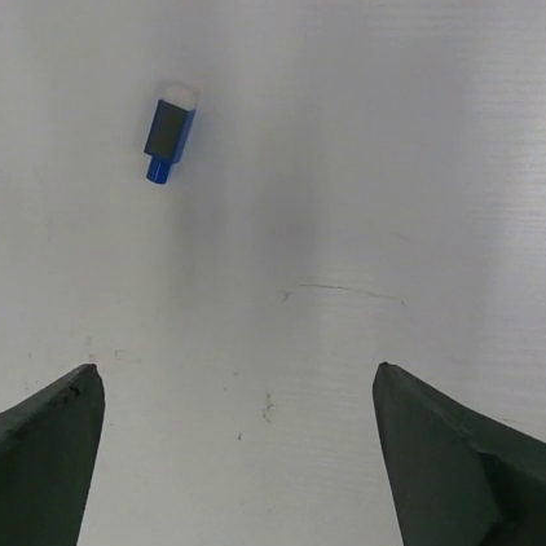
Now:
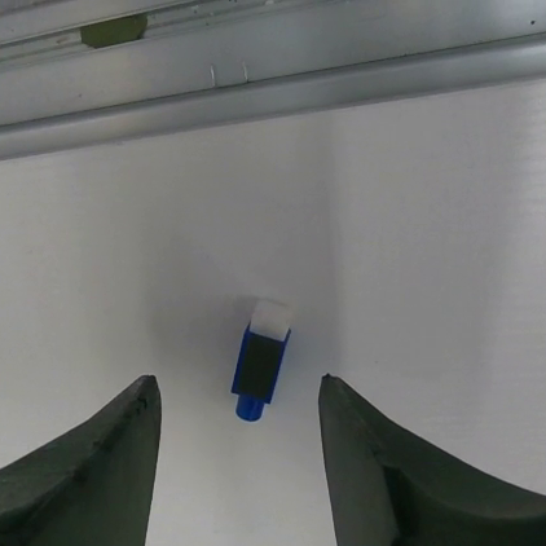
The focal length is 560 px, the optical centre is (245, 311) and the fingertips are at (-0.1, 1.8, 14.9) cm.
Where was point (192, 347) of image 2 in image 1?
[104, 109]
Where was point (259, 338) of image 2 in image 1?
[171, 107]
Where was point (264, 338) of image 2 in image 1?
[175, 107]
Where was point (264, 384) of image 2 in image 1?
[173, 146]
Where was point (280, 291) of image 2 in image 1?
[192, 73]
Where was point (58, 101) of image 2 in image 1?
out of view
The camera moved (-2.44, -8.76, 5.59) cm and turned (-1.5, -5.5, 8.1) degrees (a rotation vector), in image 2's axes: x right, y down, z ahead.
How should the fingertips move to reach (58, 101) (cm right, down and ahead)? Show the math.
In image 1: out of view, so can't triangulate
Estimated depth ≈ 17.9 cm
Right of the camera = (x − centre x) × depth / focal length = (58 − 245) × 17.9 / 560 = -6.0 cm
Down from the camera = (y − centre y) × depth / focal length = (101 − 311) × 17.9 / 560 = -6.7 cm
Offset = (right, down, depth) − fingertips = (-6.0, -6.7, 17.9) − (-0.1, 1.8, 14.9) = (-5.9, -8.5, 3.0) cm
Would closing now pinch that exact spot? no
